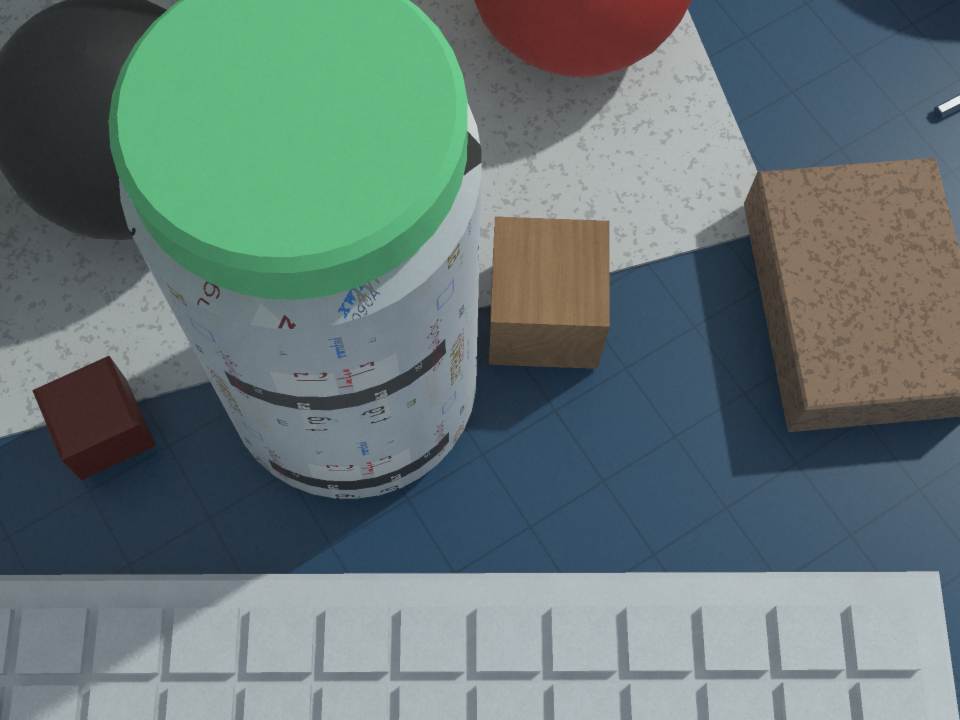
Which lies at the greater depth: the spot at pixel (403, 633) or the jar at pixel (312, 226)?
The spot at pixel (403, 633)

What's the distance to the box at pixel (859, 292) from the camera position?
34.7 centimetres

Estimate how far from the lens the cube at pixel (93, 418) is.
33.0 centimetres

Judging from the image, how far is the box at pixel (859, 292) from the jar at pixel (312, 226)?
18.7 centimetres

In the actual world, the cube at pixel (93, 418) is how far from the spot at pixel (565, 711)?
14.2 centimetres

